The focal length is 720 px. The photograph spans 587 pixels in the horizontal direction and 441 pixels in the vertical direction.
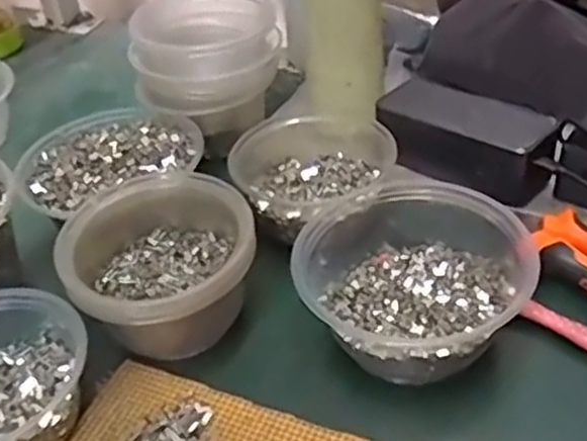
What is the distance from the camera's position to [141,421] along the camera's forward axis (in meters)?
0.405

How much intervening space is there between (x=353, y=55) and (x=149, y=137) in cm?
16.8

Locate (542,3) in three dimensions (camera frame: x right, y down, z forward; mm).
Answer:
(201, -176, 588)

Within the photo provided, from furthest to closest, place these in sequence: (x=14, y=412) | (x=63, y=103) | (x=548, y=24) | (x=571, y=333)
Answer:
(x=63, y=103) > (x=548, y=24) > (x=571, y=333) > (x=14, y=412)

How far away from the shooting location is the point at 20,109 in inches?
27.57

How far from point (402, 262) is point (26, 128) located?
0.393 metres

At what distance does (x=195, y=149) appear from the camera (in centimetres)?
52.9

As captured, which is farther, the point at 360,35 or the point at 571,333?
the point at 360,35

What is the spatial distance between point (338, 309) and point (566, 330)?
5.29 inches

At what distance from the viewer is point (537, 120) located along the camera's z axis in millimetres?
505

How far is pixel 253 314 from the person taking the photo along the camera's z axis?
0.466 meters

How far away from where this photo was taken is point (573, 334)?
16.64 inches

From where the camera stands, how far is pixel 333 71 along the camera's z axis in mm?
558

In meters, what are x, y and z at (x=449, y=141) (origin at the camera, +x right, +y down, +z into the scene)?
(0.111, -0.057, 0.517)

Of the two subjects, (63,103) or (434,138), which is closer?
(434,138)

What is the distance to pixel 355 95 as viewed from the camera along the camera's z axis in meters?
0.560

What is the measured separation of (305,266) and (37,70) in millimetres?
475

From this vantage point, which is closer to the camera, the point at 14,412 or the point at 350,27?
the point at 14,412

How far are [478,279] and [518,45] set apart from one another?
230 mm

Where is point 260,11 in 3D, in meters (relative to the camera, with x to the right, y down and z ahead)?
(-0.027, -0.169, 0.587)

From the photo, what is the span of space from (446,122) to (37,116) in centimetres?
39.2

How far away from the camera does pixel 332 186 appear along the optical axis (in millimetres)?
518

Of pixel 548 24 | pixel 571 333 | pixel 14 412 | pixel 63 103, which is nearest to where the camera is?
pixel 14 412
